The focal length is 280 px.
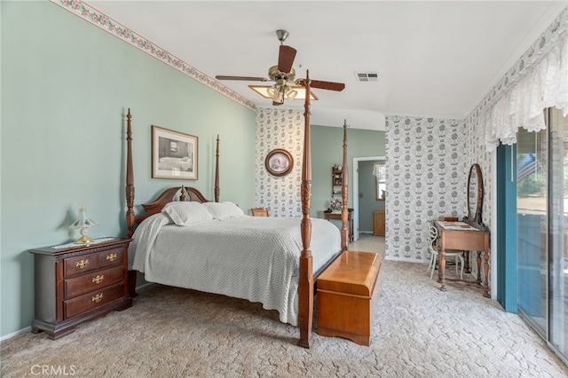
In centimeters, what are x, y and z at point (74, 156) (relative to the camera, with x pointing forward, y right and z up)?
(274, -204, 31)

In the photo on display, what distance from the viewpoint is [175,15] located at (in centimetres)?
280

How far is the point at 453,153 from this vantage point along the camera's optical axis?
486 centimetres

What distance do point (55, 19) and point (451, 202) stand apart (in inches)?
227

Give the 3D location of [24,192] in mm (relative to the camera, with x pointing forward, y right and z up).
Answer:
(2371, -2181, -34)

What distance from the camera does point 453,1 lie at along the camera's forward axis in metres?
2.10

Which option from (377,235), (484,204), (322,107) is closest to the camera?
(484,204)

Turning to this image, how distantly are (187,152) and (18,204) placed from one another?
7.03ft

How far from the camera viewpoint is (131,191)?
125 inches

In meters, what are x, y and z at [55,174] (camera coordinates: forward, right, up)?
(2.59, -2.10, 0.13)

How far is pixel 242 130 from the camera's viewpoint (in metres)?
5.72

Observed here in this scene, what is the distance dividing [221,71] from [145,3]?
61.4 inches

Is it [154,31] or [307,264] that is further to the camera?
[154,31]

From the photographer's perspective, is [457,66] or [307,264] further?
[457,66]

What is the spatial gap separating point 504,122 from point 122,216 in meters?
4.19

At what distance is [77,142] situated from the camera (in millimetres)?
2775

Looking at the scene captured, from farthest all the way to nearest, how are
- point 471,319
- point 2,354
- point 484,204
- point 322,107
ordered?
point 322,107 → point 484,204 → point 471,319 → point 2,354

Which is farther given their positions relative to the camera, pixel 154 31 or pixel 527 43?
pixel 154 31

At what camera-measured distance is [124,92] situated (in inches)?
128

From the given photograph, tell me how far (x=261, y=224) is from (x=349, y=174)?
456 cm

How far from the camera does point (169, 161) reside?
3.89m

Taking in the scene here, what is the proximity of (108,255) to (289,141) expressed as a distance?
13.6 ft

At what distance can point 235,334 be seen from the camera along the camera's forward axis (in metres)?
2.46
